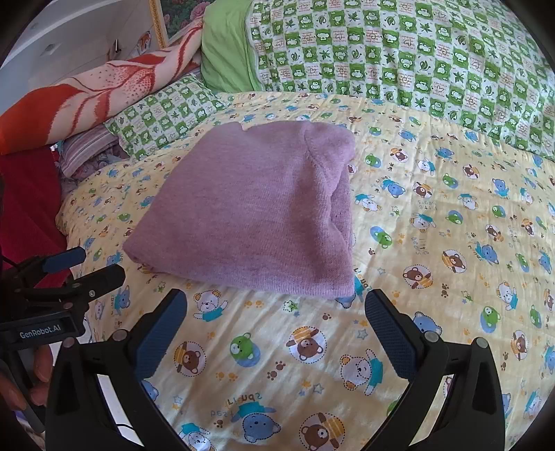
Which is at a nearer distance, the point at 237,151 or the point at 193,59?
the point at 237,151

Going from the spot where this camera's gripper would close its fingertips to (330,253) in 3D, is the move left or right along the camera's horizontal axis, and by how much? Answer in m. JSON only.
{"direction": "right", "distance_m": 0.037}

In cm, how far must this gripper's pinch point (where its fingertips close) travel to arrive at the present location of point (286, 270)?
2.1

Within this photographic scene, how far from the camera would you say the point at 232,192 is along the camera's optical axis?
7.88 inches

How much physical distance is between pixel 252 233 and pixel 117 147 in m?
0.64

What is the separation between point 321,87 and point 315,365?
0.58 meters

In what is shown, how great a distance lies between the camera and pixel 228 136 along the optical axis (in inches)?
10.87

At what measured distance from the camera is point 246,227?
17.4cm

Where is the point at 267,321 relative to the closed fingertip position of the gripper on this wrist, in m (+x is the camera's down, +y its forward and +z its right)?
(0.039, 0.035, -0.008)

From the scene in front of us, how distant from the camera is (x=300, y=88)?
48.8cm

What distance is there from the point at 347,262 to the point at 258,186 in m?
0.11

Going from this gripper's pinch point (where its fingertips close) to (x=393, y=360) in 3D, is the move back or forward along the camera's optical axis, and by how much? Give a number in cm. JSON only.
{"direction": "back", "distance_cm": 6.1}

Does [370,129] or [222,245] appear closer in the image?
[222,245]

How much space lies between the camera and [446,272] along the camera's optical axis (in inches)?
5.92

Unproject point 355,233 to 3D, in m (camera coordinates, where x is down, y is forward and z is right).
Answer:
(0.004, 0.215, 0.085)

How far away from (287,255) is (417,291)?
12.0 cm

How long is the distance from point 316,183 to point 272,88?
0.51 m

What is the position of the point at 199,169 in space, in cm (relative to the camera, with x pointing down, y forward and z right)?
(-7.0, 22.9, -8.8)

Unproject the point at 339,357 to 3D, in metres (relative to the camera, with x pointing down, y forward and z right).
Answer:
(0.094, 0.132, 0.047)

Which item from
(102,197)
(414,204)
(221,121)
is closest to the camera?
(414,204)

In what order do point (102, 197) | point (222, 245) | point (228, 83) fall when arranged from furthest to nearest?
point (228, 83)
point (102, 197)
point (222, 245)

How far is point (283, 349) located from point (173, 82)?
0.76 meters

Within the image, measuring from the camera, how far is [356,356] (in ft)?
0.42

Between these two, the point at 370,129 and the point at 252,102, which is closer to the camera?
the point at 370,129

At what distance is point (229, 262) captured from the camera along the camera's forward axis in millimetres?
160

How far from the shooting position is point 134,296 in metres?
0.18

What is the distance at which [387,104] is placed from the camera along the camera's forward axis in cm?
36.6
